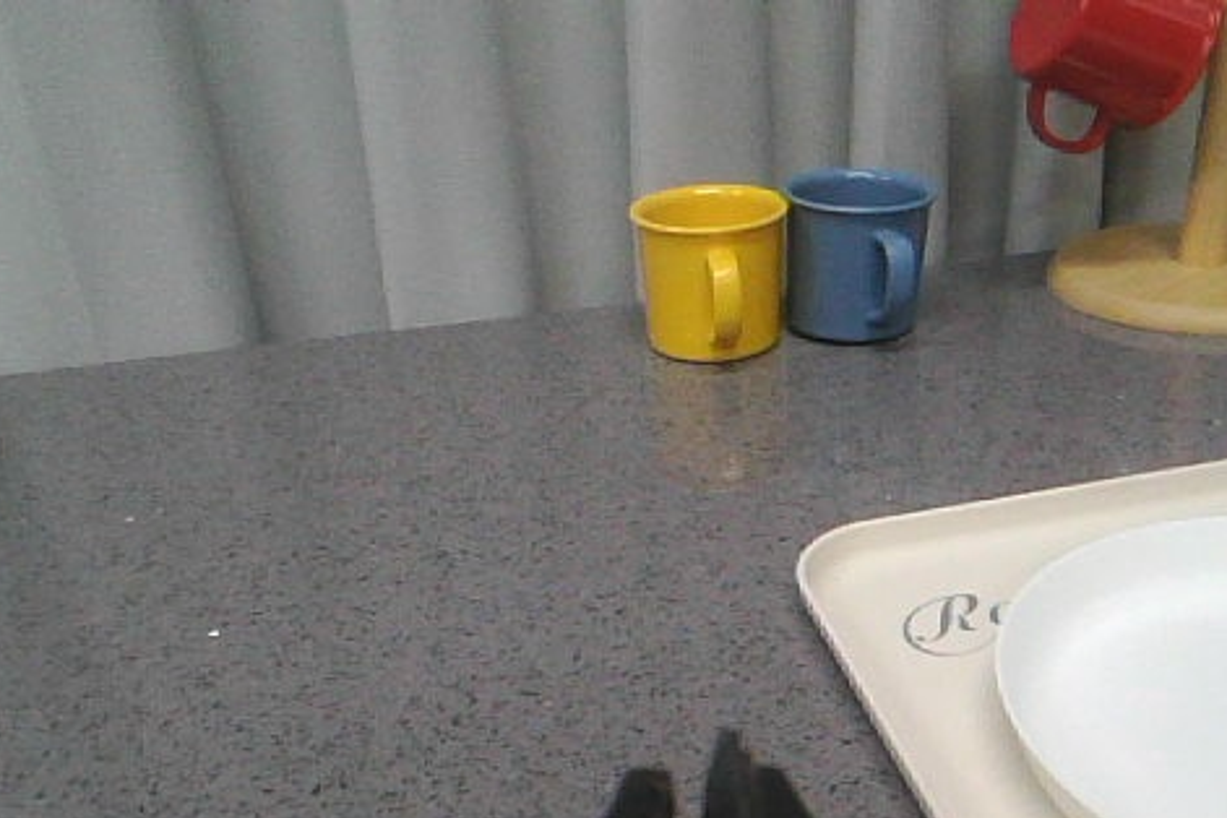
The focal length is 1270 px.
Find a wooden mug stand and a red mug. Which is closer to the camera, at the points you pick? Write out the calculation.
Wooden mug stand: pixel (1210, 274), depth: about 65.8 cm
Red mug: pixel (1116, 53), depth: about 57.2 cm
Comparison: 57.2 < 65.8
Closer to the camera: red mug
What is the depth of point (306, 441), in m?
0.56
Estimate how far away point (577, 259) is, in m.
0.69
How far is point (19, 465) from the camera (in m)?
0.55
